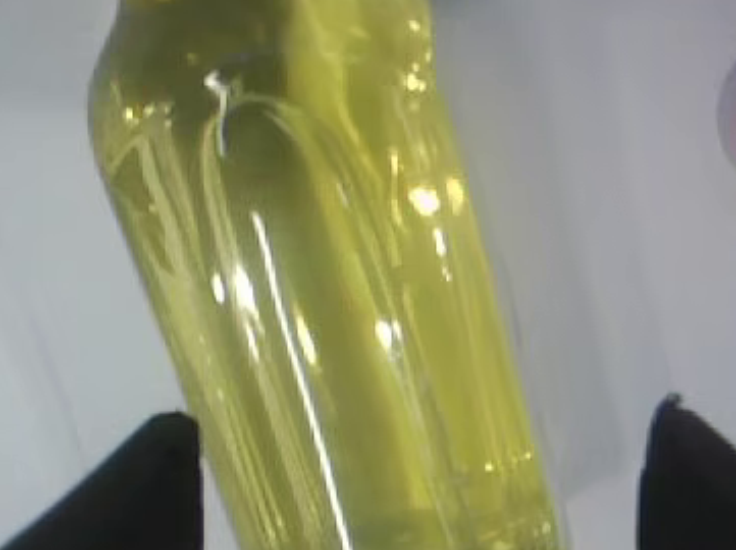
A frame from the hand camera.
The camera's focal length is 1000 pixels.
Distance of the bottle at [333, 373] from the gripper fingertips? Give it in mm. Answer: Approx. 52 millimetres
